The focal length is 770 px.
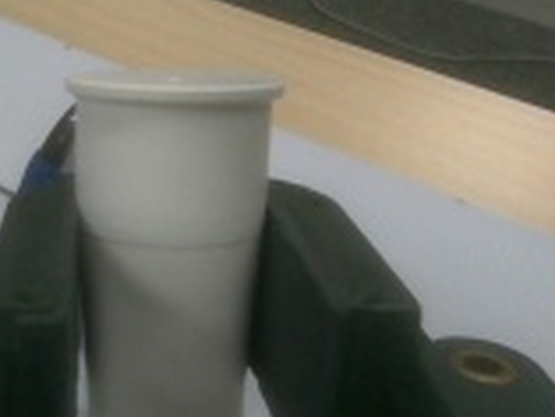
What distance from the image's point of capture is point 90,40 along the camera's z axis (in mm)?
418

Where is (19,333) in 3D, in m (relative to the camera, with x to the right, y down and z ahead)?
(-0.022, 0.011, 0.063)

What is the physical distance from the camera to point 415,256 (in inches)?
12.27

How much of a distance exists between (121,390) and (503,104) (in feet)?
1.165

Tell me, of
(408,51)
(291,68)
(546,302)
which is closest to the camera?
(546,302)

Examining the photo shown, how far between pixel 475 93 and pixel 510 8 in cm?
131.1

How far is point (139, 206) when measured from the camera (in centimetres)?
7.3

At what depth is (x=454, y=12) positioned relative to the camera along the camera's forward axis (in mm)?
1615

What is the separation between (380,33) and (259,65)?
1.191m

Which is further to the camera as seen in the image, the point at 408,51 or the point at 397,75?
the point at 408,51

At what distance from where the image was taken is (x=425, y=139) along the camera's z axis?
386mm

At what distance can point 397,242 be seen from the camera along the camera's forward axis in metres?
0.315

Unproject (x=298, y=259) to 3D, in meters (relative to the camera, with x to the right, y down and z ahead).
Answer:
(0.002, 0.005, 0.078)

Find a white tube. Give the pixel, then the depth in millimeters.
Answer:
(164, 348), 78 millimeters

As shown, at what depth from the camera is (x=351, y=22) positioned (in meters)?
1.576

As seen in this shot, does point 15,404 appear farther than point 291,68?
No

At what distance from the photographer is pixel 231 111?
0.239 ft

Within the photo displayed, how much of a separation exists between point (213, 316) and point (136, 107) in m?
0.023
